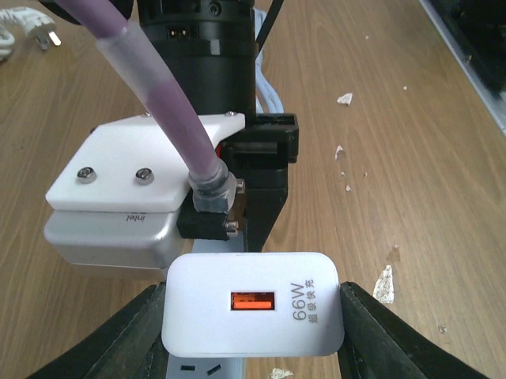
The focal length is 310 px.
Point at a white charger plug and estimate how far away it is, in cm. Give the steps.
Position in the image: (236, 304)
Edge pixels: (164, 305), (340, 305)
Apparent span = 340 - 164 = 176 px
Real span ≈ 4.9 cm
Depth = focal length · real span / apparent span = 310 · 4.9 / 176 = 8.6 cm
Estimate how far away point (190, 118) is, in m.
0.073
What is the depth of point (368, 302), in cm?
7.8
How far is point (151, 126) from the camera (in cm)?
11.4
